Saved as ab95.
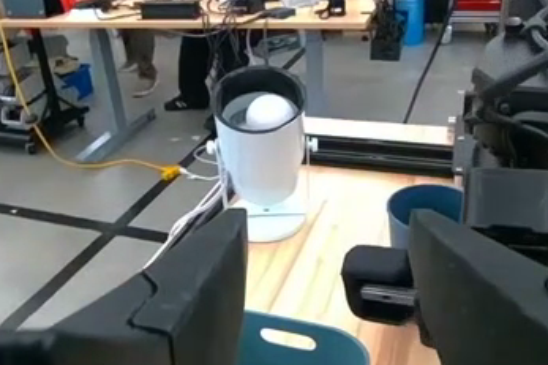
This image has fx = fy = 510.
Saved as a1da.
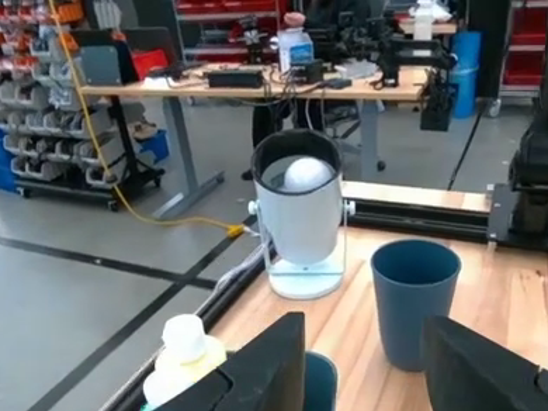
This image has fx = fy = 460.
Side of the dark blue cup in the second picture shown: right.
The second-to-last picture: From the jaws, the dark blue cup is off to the right as seen in the photo.
